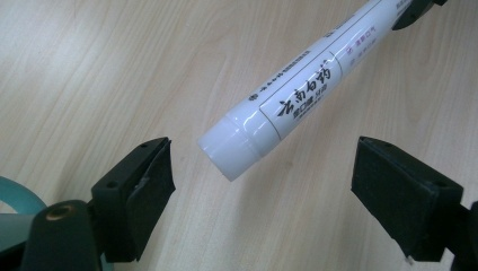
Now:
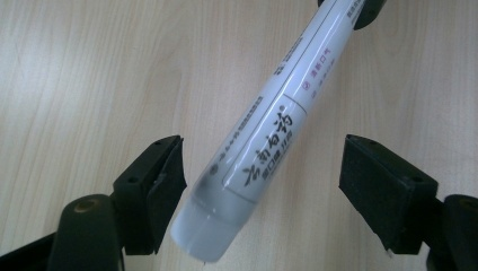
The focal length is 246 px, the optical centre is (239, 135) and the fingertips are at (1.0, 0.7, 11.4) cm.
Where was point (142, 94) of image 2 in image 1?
[185, 67]
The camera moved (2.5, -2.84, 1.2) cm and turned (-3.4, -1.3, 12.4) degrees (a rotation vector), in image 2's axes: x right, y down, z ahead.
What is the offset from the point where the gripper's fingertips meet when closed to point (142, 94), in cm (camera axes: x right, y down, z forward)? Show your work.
Match in image 1: (185, 67)
Lens distortion: small
With the camera's turn undone = (185, 67) rotated by (3.4, 1.3, -12.4) degrees = (175, 64)
Disparity in x = 175 - 142 = 33 px
Pixels from centre = 175 - 239 = -64 px
Depth = (focal length * move right - pixels from centre * move ahead) / disparity = (246 * 2.5 - (-64) * 1.2) / 33 = (615 - (-76.8)) / 33 = 691.8 / 33 = 21.0 cm
Right of the camera = (x - centre x) * depth / focal length = (142 - 239) * 21.0 / 246 = -8.3 cm
Down from the camera = (y - centre y) * depth / focal length = (94 - 135) * 21.0 / 246 = -3.5 cm
From the fingertips = (right, down, depth) - fingertips = (-8.3, -3.5, 21.0) - (1.0, 0.7, 11.4) = (-9.3, -4.2, 9.6) cm
Is that point where the fingertips would close? no
